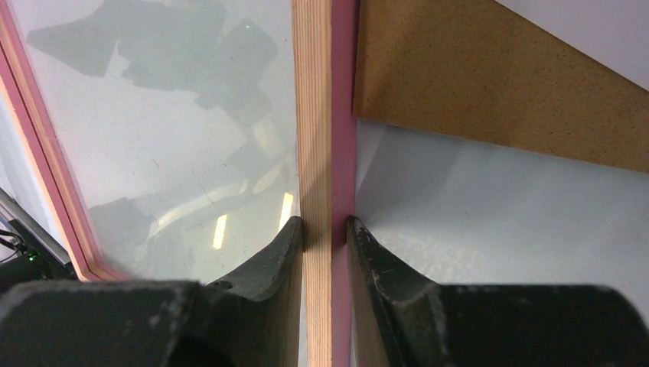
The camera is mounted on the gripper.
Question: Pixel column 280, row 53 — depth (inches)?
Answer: 5.5

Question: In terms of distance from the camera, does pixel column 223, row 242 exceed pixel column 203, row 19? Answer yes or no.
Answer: yes

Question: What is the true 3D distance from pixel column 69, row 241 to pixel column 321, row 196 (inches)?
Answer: 14.0

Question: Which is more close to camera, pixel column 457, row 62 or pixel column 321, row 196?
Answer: pixel column 457, row 62

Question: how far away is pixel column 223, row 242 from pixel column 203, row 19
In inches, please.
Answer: 5.2

